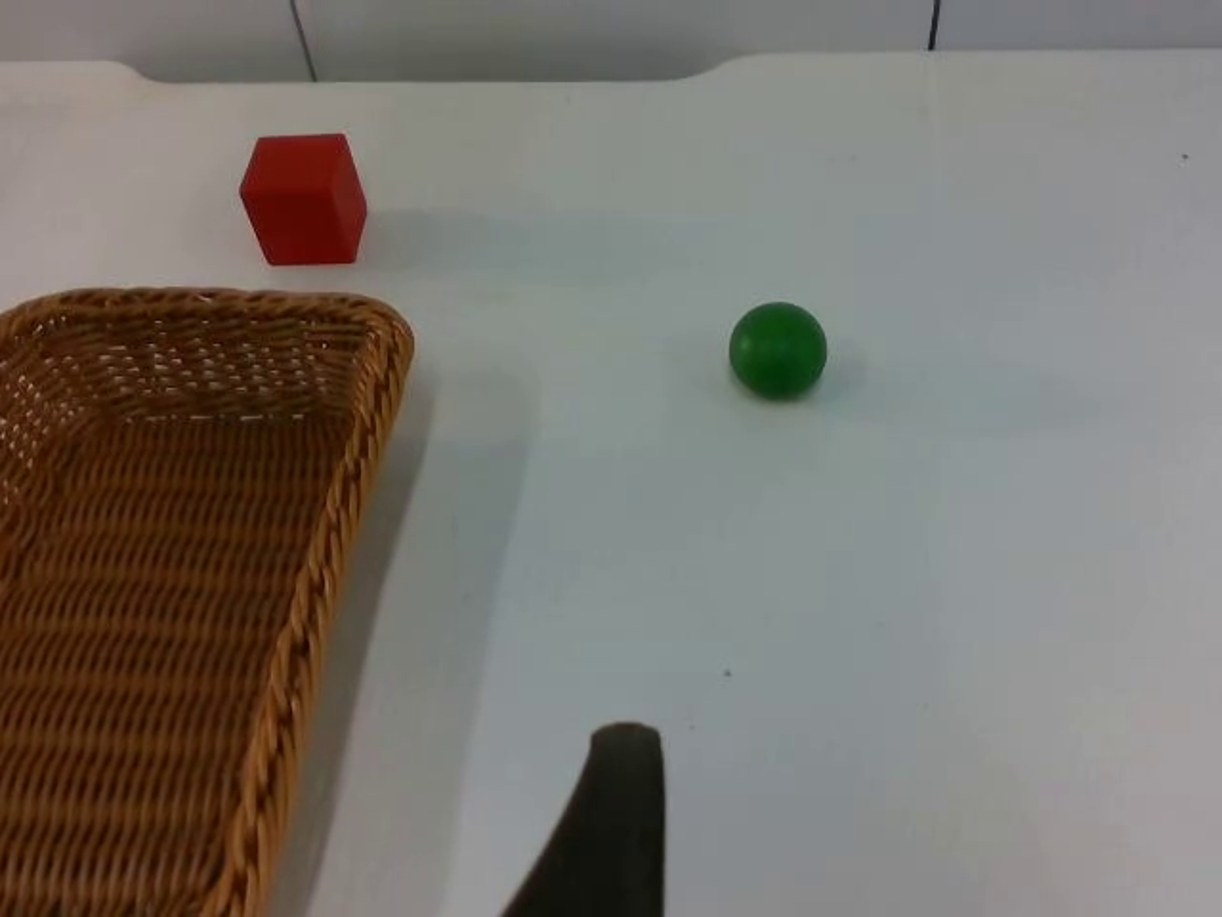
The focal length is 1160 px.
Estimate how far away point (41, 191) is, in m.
0.693
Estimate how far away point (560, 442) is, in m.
0.533
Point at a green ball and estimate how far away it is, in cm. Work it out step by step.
Location: (776, 348)
Endpoints: (728, 351), (827, 351)
Apparent size = 827 - 728 = 99 px
True size: about 4.4 cm
Depth = focal length * true size / apparent size = 1160 * 4.4 / 99 = 51.6 cm
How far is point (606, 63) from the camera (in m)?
0.764
